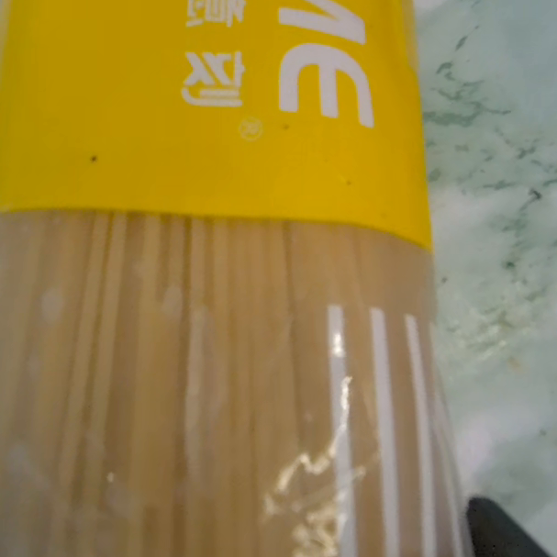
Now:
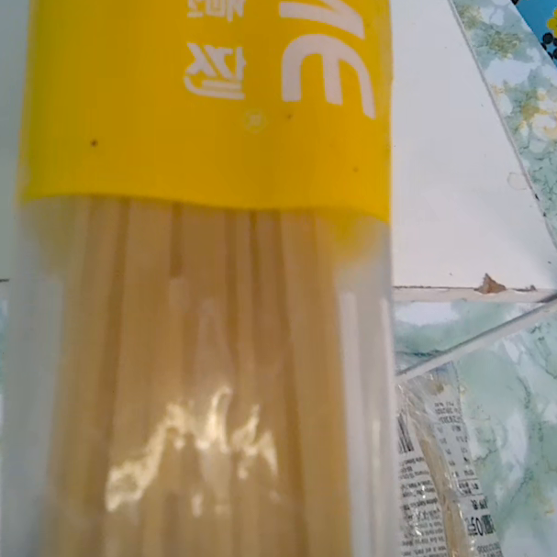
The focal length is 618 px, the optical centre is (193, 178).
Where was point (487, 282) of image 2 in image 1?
out of view
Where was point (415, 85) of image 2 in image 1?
out of view
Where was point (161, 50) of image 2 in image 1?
moved
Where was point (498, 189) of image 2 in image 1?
out of view
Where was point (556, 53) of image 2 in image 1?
out of view
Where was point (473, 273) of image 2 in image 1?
out of view
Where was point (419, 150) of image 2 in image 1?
out of view
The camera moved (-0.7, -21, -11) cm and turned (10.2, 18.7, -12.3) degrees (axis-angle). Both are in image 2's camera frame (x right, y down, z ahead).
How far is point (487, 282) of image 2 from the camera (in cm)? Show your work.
Same point in image 1: out of view, so can't triangulate
Depth by eye ≈ 20.7 cm
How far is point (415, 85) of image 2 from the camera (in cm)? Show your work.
Same point in image 1: out of view, so can't triangulate
Depth by eye ≈ 24.5 cm
